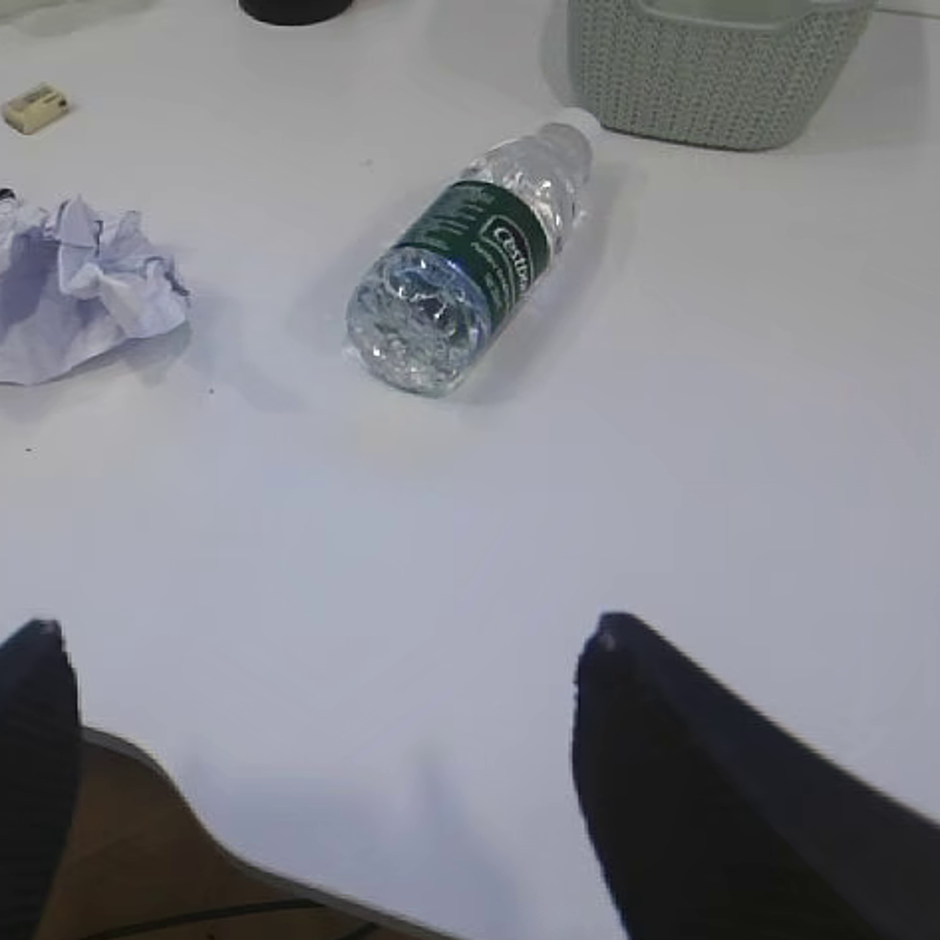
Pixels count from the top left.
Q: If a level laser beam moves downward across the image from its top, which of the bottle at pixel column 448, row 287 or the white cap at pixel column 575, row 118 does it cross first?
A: The white cap
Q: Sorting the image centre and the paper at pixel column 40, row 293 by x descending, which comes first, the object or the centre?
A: The centre
